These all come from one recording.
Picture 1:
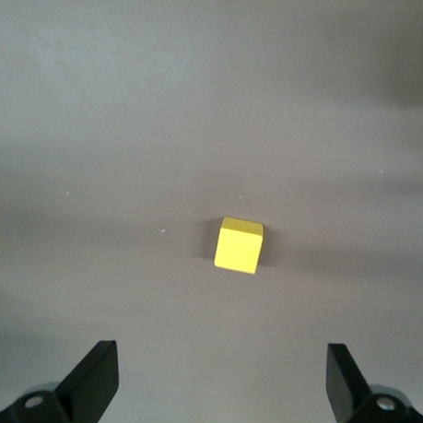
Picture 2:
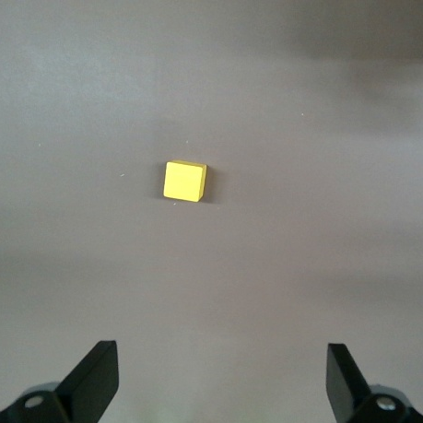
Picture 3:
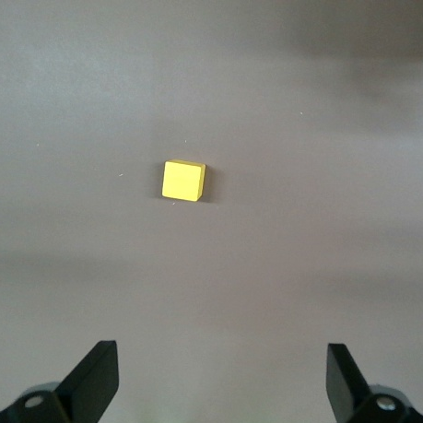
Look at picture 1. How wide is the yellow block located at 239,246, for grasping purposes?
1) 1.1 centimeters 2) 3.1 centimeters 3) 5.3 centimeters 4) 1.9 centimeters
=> 3) 5.3 centimeters
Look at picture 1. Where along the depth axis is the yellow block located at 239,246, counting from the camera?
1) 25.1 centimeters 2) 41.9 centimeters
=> 2) 41.9 centimeters
